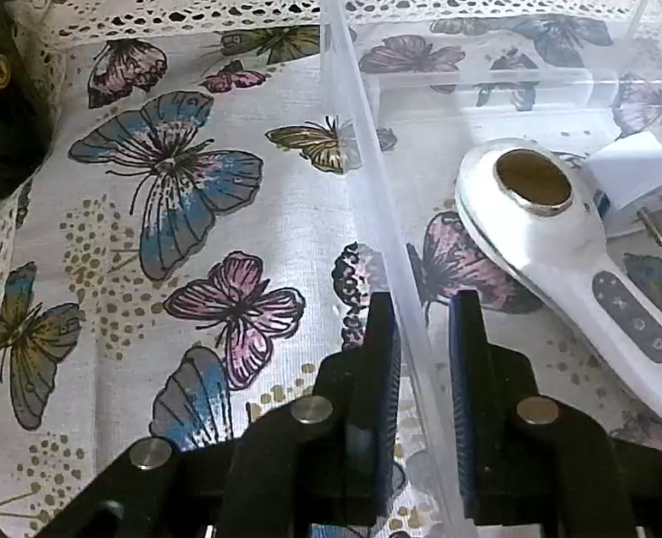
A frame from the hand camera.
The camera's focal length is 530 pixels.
Query: Using depth, how far is pixel (199, 192) from pixel (252, 119) in centimeters? A rough figure will do. Digits only.
Result: 5
Query: How far back from the lens is pixel (356, 486) in centimeters? A rough figure will do. Digits only.
Result: 7
Query: Measure how far pixel (501, 251) and pixel (578, 346) are from each other. Answer in centimeters. A rough figure will do. Digits only.
Result: 5
Query: is pixel (501, 251) behind pixel (199, 192) depth-wise
Reply YES or NO.
Result: NO.
Query: Who is nearer to the camera, pixel (578, 346) or pixel (296, 59)?
Result: pixel (578, 346)
Query: What depth would a depth sensor at the camera report for pixel (252, 119) in centimeters? A rough figure will do. Digits only.
Result: 24
Query: What distance separates pixel (296, 59) from pixel (429, 229) in centimeters? A rough figure will do. Digits only.
Result: 12
Query: Please tell me the depth of pixel (429, 229) as seen from the camera. Answer in centimeters. A rough figure will do. Digits only.
Result: 21
